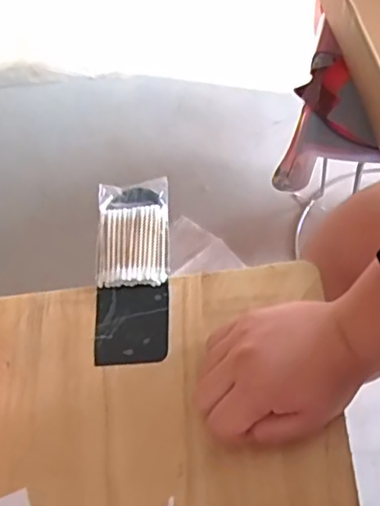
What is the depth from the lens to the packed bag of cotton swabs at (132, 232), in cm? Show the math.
Opposite edges: (133, 186), (133, 287)
Actual size across the view ≈ 8.7 cm
Apparent size = 287 − 186 = 101 px
Focal length ≈ 590 px
Distance = focal length × actual size ÷ apparent size = 590 × 8.7 ÷ 101 = 50.8 cm
